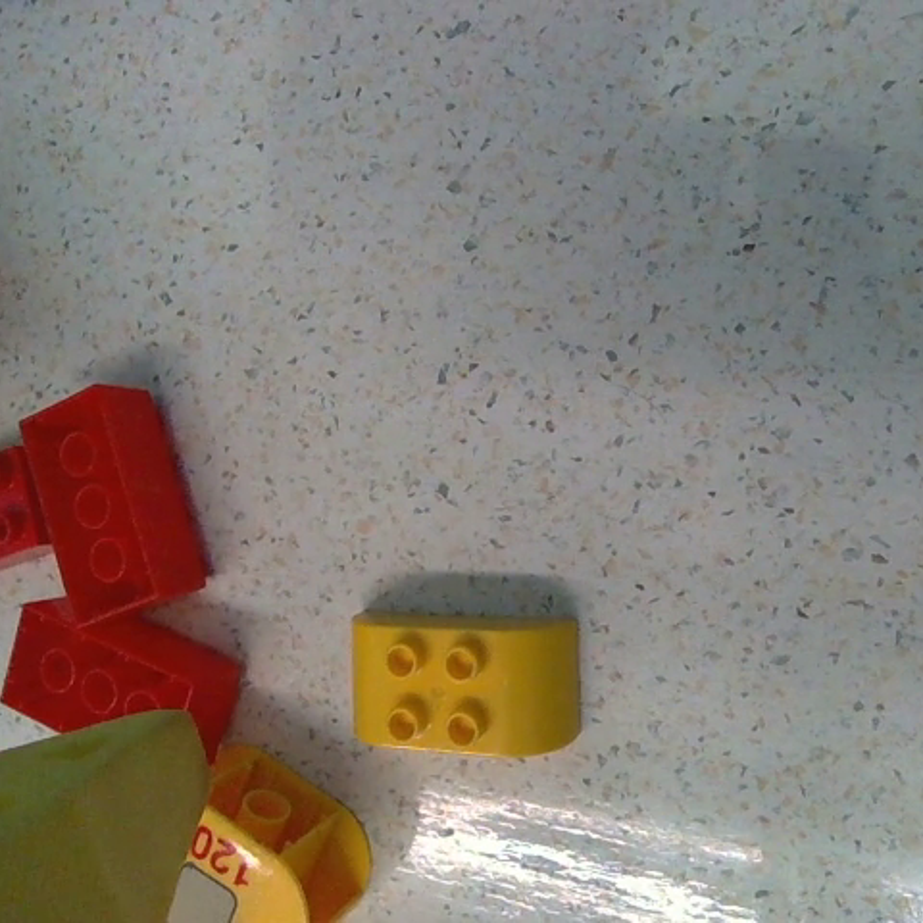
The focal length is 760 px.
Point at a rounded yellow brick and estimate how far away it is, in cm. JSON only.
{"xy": [466, 683], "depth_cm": 18.6}
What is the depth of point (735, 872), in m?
0.188
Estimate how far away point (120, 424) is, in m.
0.216
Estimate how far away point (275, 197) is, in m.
0.224
